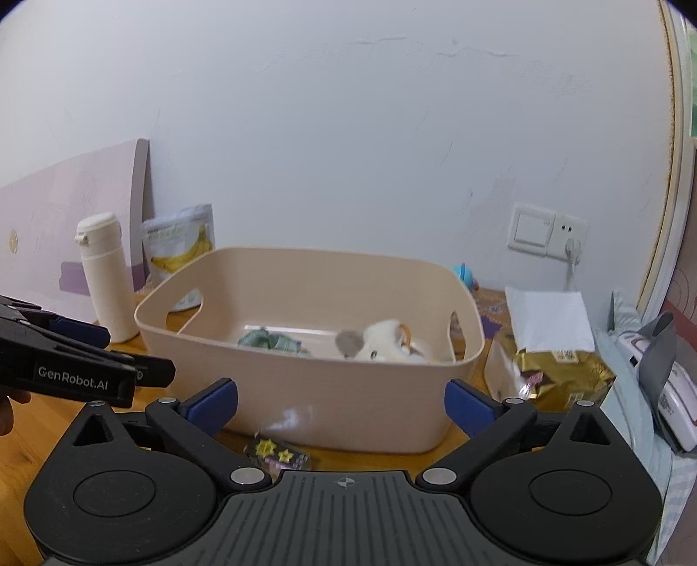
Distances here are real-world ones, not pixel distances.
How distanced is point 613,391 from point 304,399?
0.401m

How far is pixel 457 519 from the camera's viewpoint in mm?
45

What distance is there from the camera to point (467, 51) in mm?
409

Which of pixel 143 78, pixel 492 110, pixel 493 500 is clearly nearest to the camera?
pixel 493 500

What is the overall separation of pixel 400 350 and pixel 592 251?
1.825 ft

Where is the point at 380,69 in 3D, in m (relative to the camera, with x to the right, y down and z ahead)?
(0.063, -0.416, 0.457)

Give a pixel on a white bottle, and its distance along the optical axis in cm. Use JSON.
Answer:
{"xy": [107, 278], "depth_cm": 34.3}

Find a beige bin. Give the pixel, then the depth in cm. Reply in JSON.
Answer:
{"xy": [314, 392], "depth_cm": 22.1}

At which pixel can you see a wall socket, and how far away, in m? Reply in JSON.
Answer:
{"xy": [568, 237], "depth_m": 0.521}

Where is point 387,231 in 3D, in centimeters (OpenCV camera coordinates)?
(7.9, -14.0, 59.6)

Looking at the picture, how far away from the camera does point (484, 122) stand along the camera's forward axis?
0.469 m

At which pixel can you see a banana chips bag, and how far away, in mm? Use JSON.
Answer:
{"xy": [181, 244], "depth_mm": 449}

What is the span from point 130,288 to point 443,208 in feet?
1.750

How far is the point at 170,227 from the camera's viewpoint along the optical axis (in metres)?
0.432

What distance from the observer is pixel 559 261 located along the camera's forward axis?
0.550m

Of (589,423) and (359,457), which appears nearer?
(589,423)

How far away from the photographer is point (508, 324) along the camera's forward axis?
47.9 cm

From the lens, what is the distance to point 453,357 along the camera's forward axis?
0.306 metres

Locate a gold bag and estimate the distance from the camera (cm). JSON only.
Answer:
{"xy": [562, 370], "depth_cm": 27.4}

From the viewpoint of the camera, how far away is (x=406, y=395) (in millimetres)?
217

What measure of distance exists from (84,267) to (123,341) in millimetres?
122

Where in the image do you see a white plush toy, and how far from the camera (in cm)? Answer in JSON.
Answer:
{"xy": [384, 342], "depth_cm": 27.3}

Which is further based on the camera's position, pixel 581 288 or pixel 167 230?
pixel 581 288
